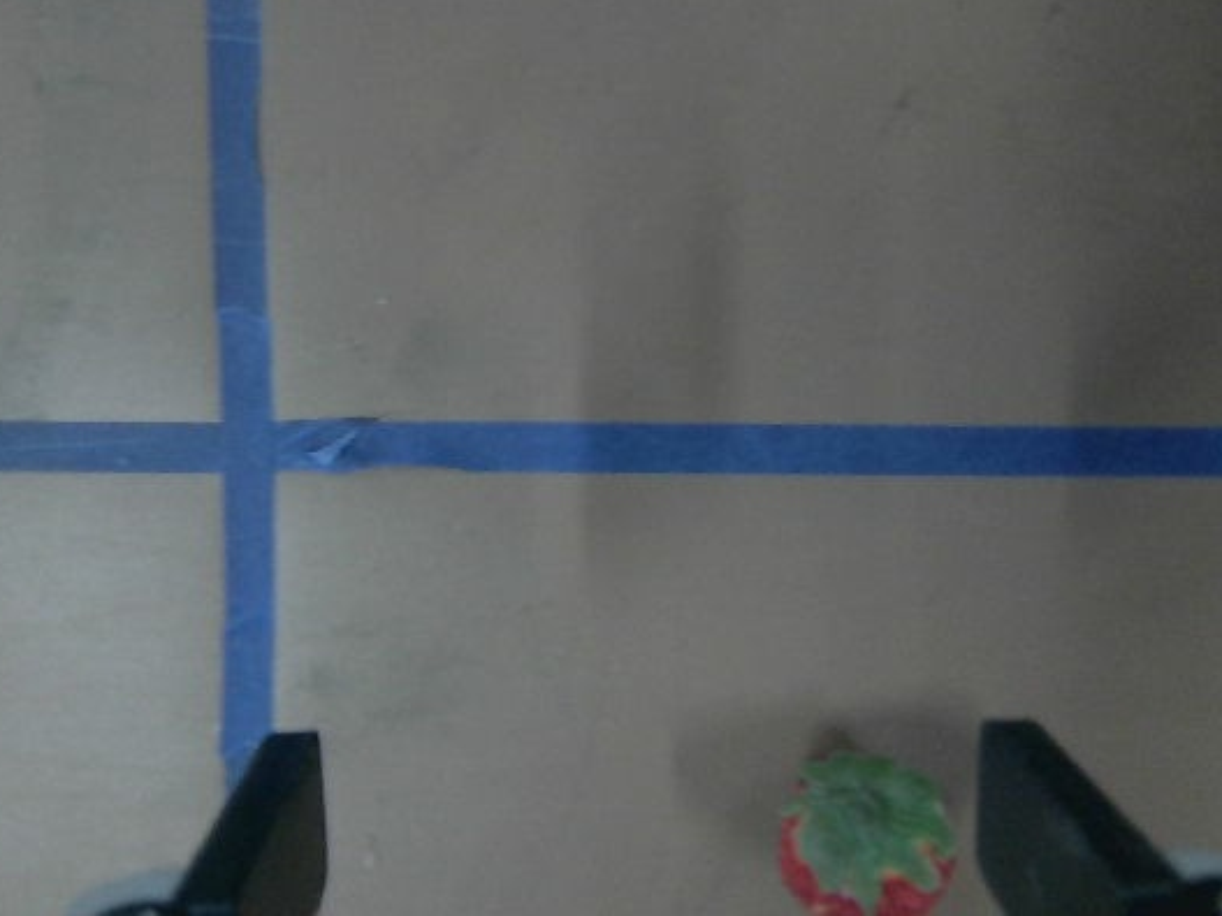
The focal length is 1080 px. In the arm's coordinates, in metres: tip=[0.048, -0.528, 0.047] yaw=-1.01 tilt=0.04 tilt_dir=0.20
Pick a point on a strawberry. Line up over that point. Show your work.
Strawberry: at (866, 833)
Where the gripper would land: (623, 636)
Offset right in the image: about 0.041 m
Offset up in the image: about -0.031 m
Image right, in the arm's axes = (cos(yaw), sin(yaw)) = (cos(-1.01), sin(-1.01)) = (0.532, -0.847)
Image up, in the arm's axes = (-sin(yaw), cos(yaw)) = (0.847, 0.532)
Move = offset right * image right + offset up * image up = 0.041 * (0.532, -0.847) + (-0.031) * (0.847, 0.532) = (-0.004, -0.051) m
Target = tip + move = (0.048, -0.528) + (-0.004, -0.051) = (0.044, -0.579) m
Length of the move = sqrt((-0.004)^2 + (-0.051)^2) = 0.051 m
Lined up before the move (within 0.02 m)? 0.051 >= 0.02, so no
